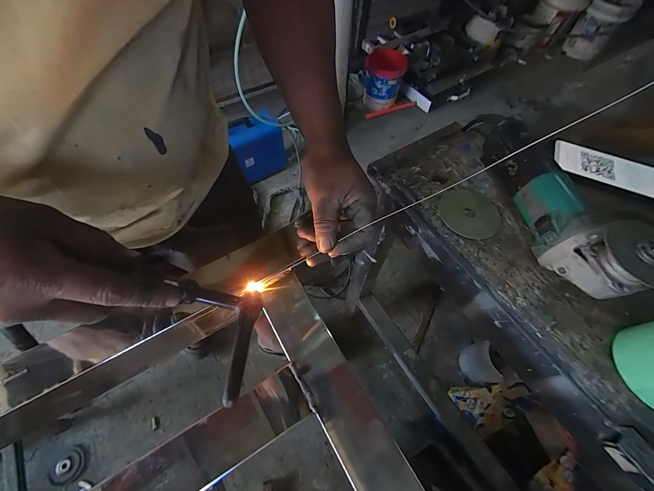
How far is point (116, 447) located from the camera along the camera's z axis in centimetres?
83.7

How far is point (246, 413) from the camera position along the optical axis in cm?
84.3

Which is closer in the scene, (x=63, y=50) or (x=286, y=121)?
(x=63, y=50)

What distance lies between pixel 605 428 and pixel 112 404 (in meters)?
1.202

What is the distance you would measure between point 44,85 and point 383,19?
1.745 meters

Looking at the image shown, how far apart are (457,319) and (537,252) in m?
0.765

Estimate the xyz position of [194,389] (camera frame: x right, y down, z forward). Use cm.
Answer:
(-43.2, 46.7, 91.6)

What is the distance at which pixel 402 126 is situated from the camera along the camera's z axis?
1.465 metres

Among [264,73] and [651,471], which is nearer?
[651,471]

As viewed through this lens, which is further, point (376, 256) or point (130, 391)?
point (130, 391)

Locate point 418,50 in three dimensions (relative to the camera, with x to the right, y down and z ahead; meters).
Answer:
(0.473, -1.009, 1.456)

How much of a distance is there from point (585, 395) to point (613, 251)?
0.514 ft

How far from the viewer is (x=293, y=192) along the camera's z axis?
4.166 ft

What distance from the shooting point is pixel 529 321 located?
0.322m

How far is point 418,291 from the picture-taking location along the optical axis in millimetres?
1030

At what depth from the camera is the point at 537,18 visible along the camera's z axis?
1532mm

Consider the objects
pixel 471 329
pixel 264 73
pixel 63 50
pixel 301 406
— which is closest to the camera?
pixel 63 50

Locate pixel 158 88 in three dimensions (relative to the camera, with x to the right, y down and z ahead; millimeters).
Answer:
(-142, -132, 237)

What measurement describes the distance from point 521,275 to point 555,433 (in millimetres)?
724

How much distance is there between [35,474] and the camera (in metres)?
0.789

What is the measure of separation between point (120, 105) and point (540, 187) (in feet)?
1.442

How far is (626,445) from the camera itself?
0.865 feet

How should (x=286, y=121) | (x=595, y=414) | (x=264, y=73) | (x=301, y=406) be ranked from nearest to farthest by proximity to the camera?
(x=595, y=414) → (x=301, y=406) → (x=286, y=121) → (x=264, y=73)
